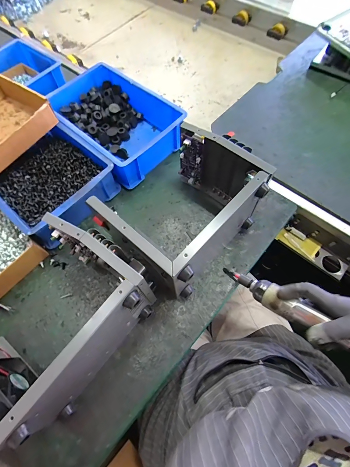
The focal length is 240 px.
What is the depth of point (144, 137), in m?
0.547
